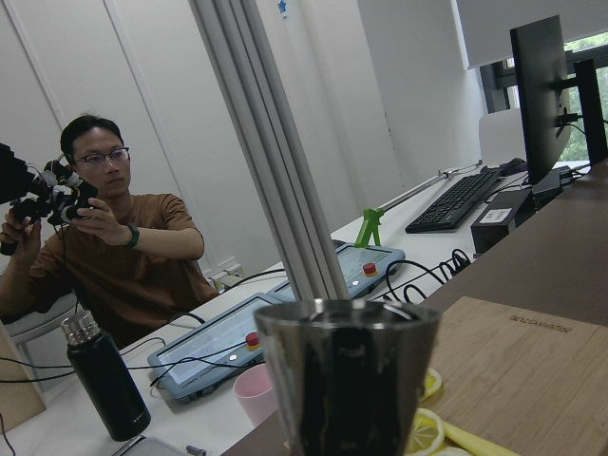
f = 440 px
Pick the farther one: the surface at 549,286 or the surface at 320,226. the surface at 549,286
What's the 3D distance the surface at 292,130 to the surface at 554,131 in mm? 802 mm
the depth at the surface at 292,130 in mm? 493 mm
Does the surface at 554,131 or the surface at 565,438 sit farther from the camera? the surface at 554,131
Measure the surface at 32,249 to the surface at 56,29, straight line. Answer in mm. 1456 mm
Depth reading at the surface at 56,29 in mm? 2019 mm
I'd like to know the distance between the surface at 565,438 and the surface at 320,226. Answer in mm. 309 mm
